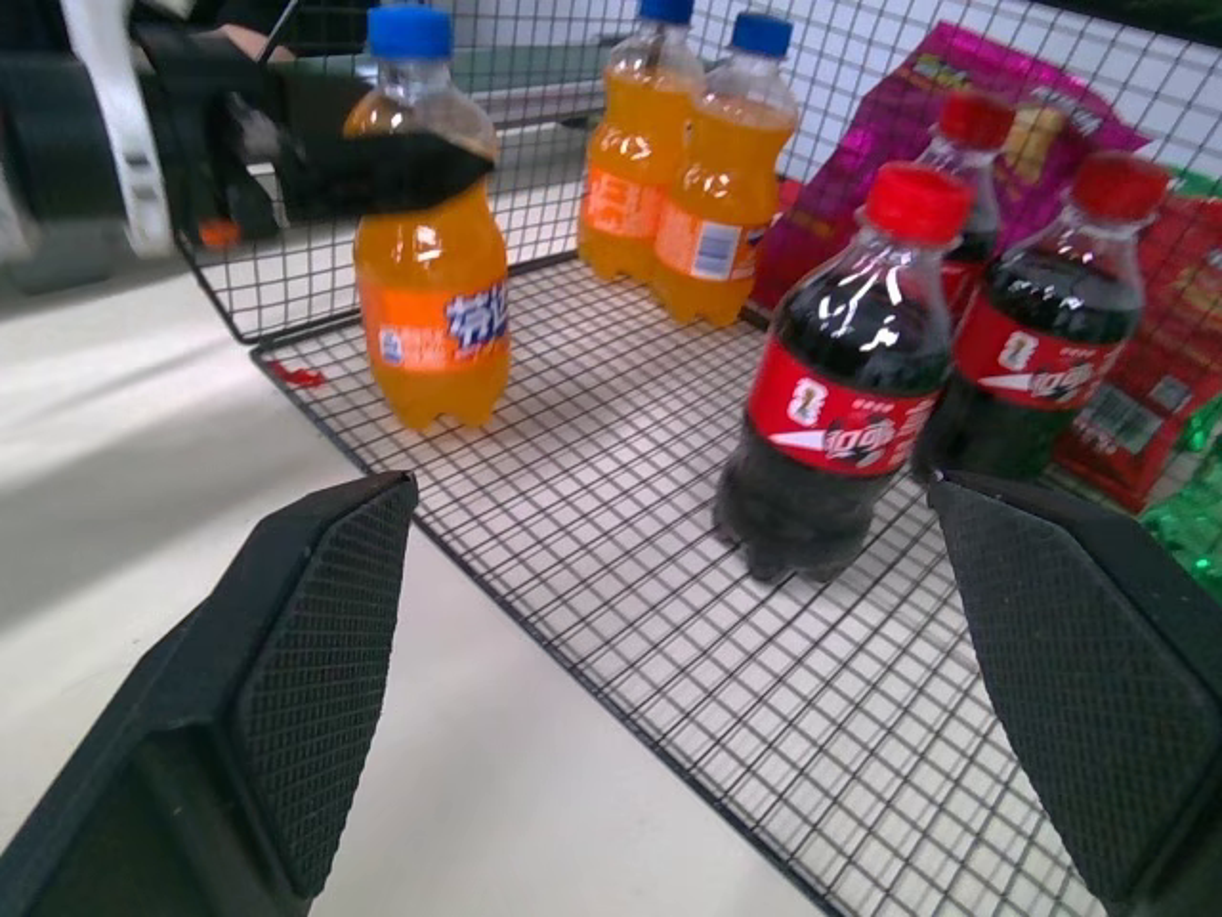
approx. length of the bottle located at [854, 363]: 150 mm
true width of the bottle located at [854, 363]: 57 mm
